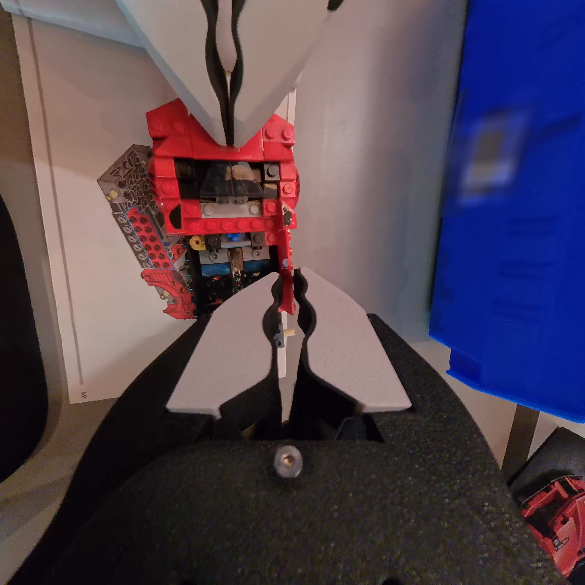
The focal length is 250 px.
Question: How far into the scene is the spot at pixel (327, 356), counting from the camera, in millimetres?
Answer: Around 78 millimetres

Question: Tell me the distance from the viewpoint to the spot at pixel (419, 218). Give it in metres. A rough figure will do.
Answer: Around 0.19 metres

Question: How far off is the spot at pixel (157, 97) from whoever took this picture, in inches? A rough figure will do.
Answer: Around 5 inches

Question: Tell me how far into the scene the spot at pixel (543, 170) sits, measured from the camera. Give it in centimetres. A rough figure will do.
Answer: Around 13 centimetres

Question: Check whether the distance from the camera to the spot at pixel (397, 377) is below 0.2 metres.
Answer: Yes

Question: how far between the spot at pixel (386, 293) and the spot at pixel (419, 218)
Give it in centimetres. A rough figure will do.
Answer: Around 6 centimetres

